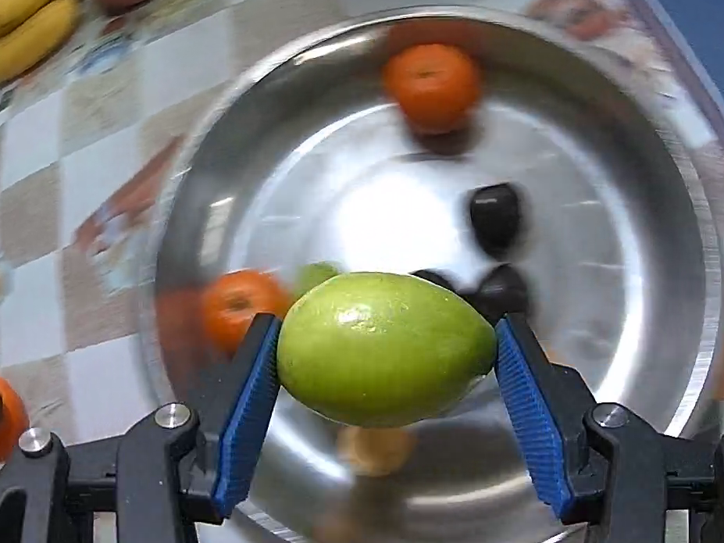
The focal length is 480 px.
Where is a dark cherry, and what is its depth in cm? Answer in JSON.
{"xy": [497, 205], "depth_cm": 18.1}
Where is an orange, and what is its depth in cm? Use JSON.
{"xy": [433, 81], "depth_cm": 19.2}
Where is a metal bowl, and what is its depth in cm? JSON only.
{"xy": [302, 166], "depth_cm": 22.2}
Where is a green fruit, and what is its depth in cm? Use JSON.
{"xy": [372, 349], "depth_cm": 9.9}
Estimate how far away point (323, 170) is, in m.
0.220
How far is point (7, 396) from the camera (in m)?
0.117
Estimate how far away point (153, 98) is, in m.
0.257
